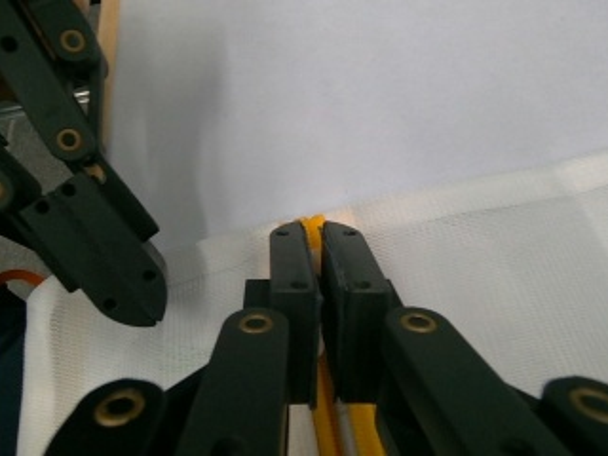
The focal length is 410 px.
Question: Estimate how far from the lens the spot at pixel (194, 31) is. Reply in plain English.
Answer: The spot at pixel (194, 31) has a depth from the camera of 17.2 cm.

Question: Estimate how far from the lens the spot at pixel (498, 361) is. Reply in plain English.
Answer: The spot at pixel (498, 361) has a depth from the camera of 10.0 cm.

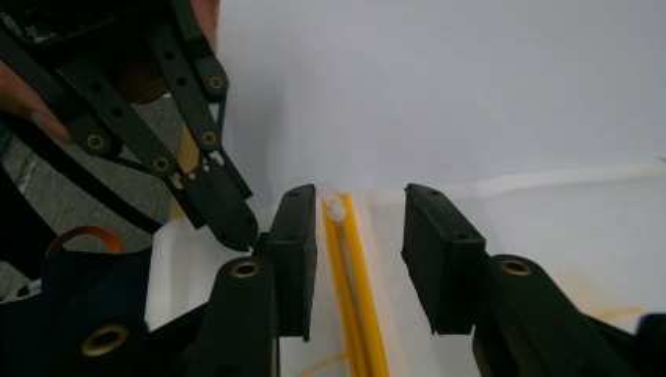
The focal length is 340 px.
Question: Estimate how far from the lens the spot at pixel (368, 87) is. Reply in plain English.
Answer: The spot at pixel (368, 87) has a depth from the camera of 22.3 cm.

Question: Estimate how far from the lens the spot at pixel (35, 91) is. Reply in plain English.
Answer: The spot at pixel (35, 91) has a depth from the camera of 11.7 cm.

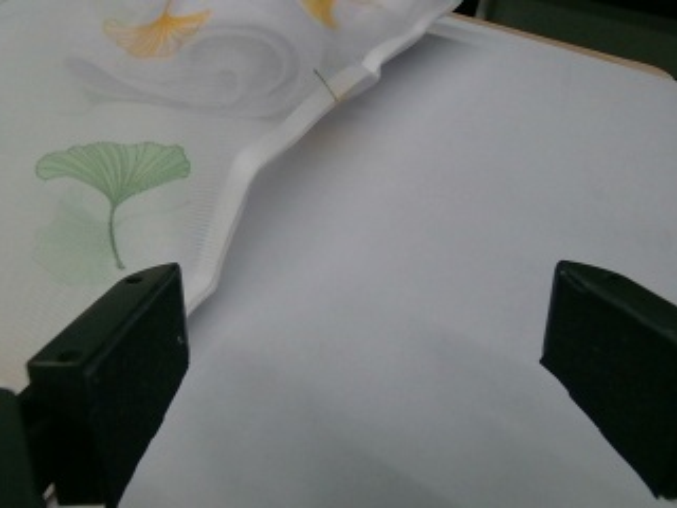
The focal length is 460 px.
Question: Estimate how far from the lens the spot at pixel (286, 214) is. Reply in plain English.
Answer: The spot at pixel (286, 214) has a depth from the camera of 19.9 cm.

Question: Estimate how far from the lens the spot at pixel (282, 115) is. Reply in plain English.
Answer: The spot at pixel (282, 115) has a depth from the camera of 23.1 cm.

